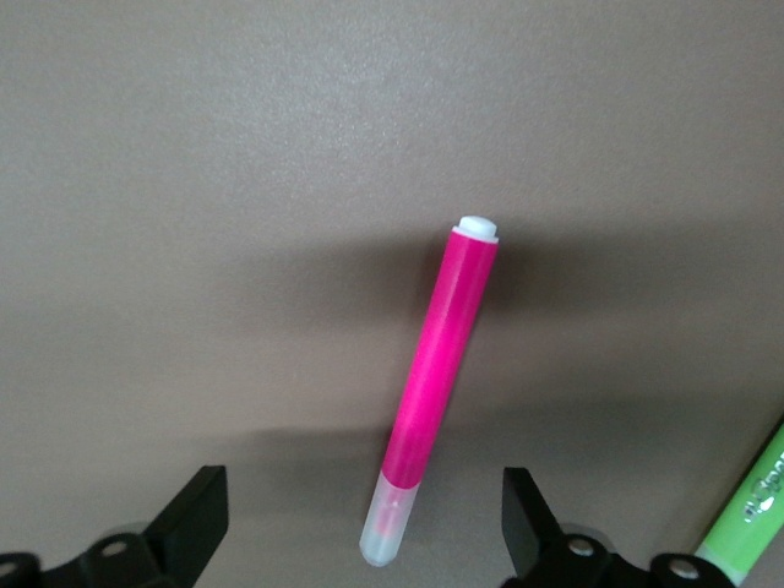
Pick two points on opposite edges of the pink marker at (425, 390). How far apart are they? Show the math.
Actual size: about 1.4 cm
Endpoints: (406, 384), (447, 397)
Size in pixels = sqrt((447 - 406)^2 + (397 - 384)^2) = 43 px
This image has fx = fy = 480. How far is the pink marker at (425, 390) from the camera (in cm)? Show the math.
Depth = focal length * actual size / size in pixels = 480 * 1.4 / 43 = 15.6 cm
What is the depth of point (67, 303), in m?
0.173
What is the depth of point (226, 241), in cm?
16.4
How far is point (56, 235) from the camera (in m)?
0.167
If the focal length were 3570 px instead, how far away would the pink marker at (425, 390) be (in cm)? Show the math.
Depth = focal length * actual size / size in pixels = 3570 * 1.4 / 43 = 116.2 cm
